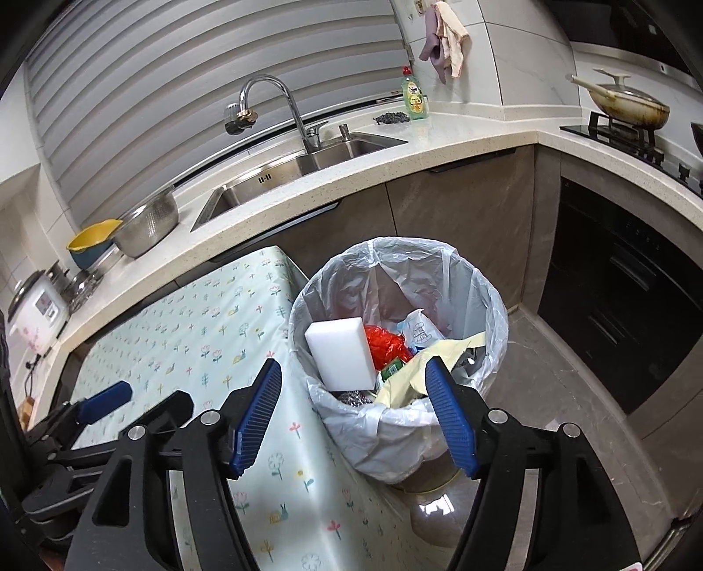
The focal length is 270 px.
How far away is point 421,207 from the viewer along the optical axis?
0.60 meters

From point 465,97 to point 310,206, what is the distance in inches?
29.79

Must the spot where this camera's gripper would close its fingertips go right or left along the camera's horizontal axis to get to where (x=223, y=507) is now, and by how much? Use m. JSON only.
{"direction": "left", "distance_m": 0.031}

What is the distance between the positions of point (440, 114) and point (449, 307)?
0.91 m

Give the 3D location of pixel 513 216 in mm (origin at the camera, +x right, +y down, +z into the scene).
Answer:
(493, -241, 709)

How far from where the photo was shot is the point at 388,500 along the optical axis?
317 millimetres

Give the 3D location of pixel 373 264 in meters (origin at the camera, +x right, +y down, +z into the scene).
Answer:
(0.028, -0.043, 0.376)

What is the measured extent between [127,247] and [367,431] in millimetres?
793

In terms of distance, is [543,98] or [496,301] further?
[543,98]

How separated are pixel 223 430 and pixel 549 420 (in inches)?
41.21

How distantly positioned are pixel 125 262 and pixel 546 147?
134.6 centimetres

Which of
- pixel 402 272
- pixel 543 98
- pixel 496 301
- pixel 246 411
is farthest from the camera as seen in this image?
pixel 543 98

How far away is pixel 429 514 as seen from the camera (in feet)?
2.04

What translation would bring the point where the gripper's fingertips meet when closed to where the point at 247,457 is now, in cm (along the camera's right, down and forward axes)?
(-3.4, 1.4, -6.0)

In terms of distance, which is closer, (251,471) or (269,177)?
(251,471)

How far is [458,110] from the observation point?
0.79m

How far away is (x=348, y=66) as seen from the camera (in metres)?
0.80

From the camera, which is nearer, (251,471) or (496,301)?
(251,471)

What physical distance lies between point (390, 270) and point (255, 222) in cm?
28.2

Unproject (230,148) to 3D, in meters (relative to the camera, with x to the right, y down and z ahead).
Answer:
(-0.472, -0.568, 0.867)

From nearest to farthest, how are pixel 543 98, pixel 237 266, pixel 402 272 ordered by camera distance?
pixel 402 272
pixel 237 266
pixel 543 98

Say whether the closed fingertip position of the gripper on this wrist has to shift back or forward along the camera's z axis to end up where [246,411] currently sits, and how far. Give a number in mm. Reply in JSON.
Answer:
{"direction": "back", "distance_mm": 49}

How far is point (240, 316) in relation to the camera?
36.6 centimetres

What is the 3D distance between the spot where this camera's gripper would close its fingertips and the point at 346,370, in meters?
0.22

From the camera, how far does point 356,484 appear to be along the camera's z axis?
0.22 meters

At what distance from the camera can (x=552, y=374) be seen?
81.4cm

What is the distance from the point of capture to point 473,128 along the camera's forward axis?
60.1 centimetres
